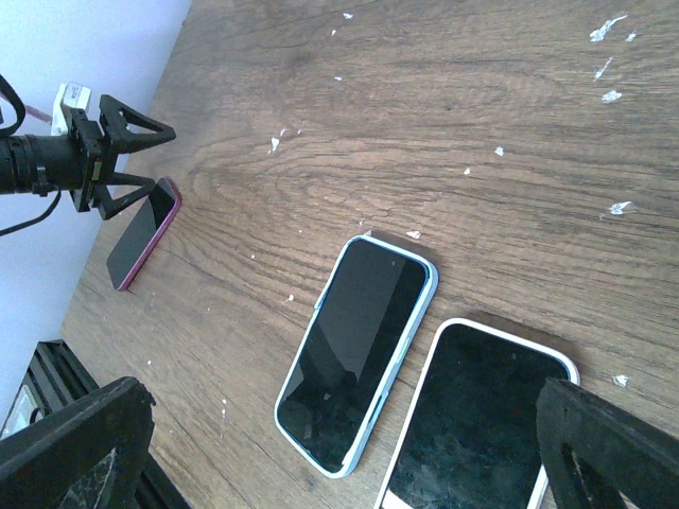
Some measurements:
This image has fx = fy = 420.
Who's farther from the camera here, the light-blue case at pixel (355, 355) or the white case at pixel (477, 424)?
the light-blue case
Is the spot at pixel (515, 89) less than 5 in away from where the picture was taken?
no
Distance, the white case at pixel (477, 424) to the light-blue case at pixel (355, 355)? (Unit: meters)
about 0.086 m
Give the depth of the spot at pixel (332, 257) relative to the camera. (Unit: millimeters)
about 322 mm
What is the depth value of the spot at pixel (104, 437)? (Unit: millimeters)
about 77 mm
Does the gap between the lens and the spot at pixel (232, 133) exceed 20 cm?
yes
